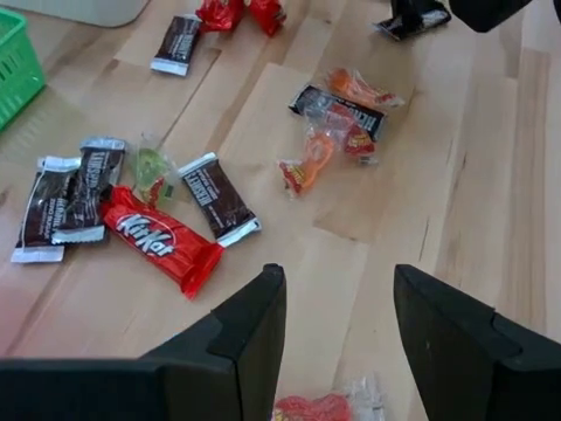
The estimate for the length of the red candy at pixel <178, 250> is 8.4 centimetres.
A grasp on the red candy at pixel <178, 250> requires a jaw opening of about 3.0 centimetres.
